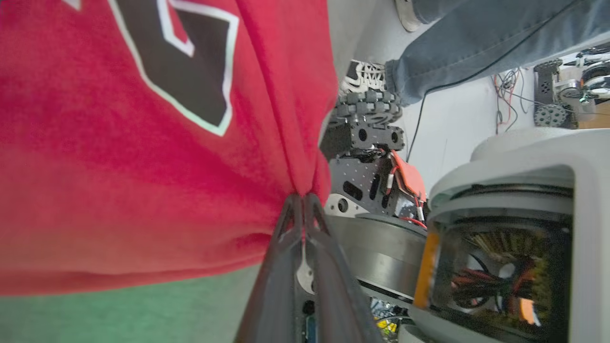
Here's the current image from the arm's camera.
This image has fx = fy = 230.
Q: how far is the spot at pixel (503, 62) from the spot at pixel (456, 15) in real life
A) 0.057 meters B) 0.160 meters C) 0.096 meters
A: B
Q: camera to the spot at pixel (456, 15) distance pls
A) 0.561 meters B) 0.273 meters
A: A
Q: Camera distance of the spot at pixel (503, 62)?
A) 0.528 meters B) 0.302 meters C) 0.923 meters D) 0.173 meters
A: A
